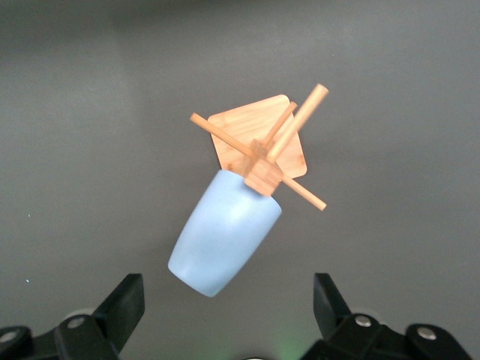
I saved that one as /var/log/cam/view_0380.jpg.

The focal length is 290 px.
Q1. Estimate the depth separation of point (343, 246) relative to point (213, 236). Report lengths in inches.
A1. 13.9 inches

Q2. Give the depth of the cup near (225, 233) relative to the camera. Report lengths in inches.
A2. 10.1 inches

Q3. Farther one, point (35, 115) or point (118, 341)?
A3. point (35, 115)

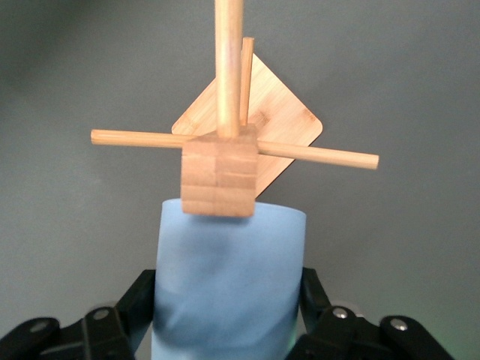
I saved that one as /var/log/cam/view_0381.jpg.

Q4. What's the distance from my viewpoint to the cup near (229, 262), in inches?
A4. 4.7 inches

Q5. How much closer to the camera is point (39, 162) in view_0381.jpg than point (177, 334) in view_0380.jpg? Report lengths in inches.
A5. 8.1 inches

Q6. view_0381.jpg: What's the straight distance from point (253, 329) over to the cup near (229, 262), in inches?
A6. 1.2 inches

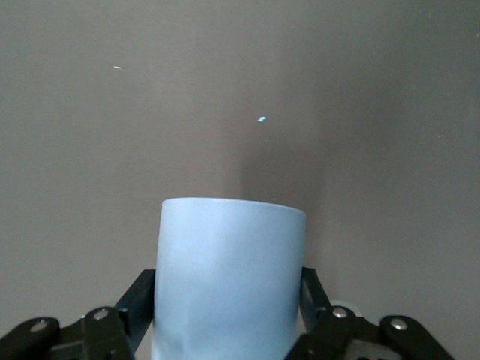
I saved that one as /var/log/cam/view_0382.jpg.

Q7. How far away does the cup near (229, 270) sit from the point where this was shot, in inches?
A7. 4.4 inches

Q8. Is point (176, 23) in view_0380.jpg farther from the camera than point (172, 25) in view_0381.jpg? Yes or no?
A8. yes

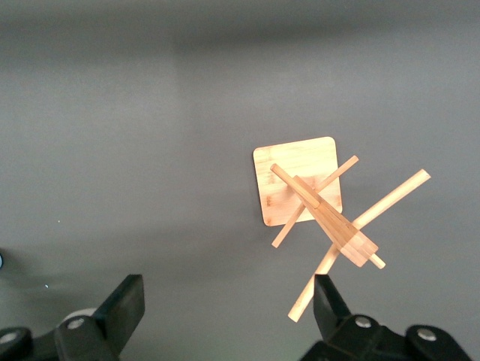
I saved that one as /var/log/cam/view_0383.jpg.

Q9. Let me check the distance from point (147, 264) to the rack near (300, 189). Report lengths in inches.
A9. 16.5 inches

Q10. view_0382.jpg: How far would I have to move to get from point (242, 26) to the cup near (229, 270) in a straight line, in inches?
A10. 9.8 inches

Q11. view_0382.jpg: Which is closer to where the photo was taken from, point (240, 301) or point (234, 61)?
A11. point (240, 301)

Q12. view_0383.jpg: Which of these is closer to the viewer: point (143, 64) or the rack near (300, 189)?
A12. the rack near (300, 189)

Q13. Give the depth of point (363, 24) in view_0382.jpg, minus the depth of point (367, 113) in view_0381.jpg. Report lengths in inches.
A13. -5.7 inches

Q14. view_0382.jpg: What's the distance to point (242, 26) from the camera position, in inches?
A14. 11.0 inches

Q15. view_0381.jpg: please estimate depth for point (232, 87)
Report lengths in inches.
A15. 4.4 inches

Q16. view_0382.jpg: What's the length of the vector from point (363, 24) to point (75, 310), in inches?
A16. 14.9 inches

